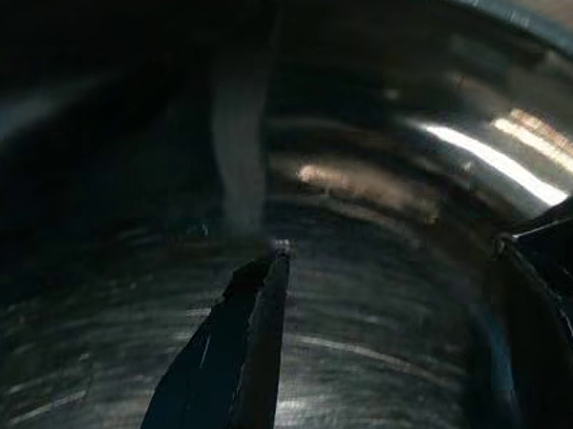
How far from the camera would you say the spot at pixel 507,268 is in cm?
About 9.5 centimetres
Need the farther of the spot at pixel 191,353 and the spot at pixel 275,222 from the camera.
The spot at pixel 275,222
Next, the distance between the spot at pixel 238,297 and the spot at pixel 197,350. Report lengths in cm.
About 1.2 centimetres
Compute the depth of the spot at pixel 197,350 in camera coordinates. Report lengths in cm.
About 7.7 centimetres
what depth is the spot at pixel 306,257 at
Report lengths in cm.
About 12.5 centimetres
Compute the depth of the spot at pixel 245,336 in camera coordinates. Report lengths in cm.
About 7.9 centimetres
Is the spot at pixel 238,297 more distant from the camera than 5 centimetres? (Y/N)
Y
